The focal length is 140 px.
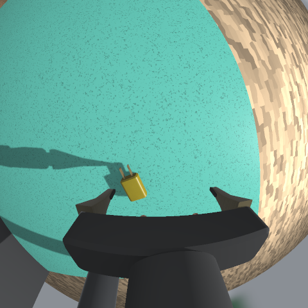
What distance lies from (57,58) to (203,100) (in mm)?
255

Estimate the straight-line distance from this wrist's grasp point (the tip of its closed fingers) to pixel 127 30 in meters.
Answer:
0.236

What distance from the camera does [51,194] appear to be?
21.3 centimetres

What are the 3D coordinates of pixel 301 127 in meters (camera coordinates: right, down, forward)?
(1.676, -0.301, 0.864)

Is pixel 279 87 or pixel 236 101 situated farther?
pixel 279 87

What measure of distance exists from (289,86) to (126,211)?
1.700m

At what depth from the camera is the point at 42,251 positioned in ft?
0.911

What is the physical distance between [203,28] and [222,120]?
16.2cm

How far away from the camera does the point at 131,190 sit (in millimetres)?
194

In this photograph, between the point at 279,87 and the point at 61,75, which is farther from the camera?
the point at 279,87

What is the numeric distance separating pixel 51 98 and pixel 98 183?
165mm

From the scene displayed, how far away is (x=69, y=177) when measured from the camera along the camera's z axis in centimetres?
20.5

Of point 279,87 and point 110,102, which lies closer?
point 110,102

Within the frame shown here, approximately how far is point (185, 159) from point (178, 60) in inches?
5.88

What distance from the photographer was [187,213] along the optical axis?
0.753 ft

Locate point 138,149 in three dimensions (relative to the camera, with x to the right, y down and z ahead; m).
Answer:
(-0.022, -0.007, 0.196)

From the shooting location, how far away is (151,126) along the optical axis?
18.8 cm

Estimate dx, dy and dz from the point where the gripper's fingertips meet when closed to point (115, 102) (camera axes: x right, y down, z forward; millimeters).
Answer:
(-64, -112, 35)

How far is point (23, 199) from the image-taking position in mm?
218

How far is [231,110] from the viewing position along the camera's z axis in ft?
0.605

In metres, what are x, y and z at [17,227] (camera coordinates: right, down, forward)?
(-0.473, 0.255, 0.250)

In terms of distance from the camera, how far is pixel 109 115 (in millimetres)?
182

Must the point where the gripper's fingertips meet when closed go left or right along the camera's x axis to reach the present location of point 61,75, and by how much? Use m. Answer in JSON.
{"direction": "left", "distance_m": 0.161}

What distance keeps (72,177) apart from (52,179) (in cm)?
5.3
